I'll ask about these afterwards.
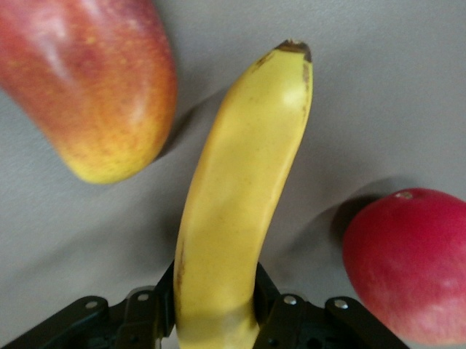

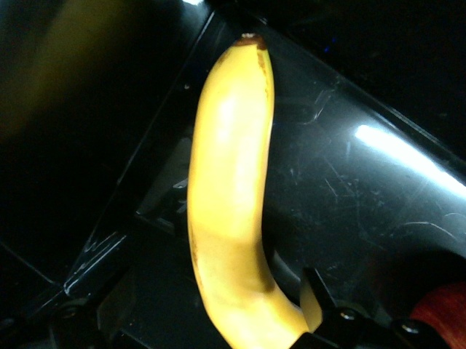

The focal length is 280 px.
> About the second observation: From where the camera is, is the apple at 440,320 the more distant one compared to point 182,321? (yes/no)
no
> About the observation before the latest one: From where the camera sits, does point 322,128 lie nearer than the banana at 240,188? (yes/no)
no
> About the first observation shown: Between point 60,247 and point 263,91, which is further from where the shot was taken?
point 60,247
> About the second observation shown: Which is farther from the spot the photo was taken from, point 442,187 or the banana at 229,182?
point 442,187
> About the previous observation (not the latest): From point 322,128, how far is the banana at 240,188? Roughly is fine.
0.09 m
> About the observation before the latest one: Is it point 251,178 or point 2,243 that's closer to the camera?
point 251,178
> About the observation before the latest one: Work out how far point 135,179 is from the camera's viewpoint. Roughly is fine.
0.16 m
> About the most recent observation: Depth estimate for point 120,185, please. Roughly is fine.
0.18 m
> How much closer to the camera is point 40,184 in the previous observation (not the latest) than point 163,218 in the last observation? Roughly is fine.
0.03 m
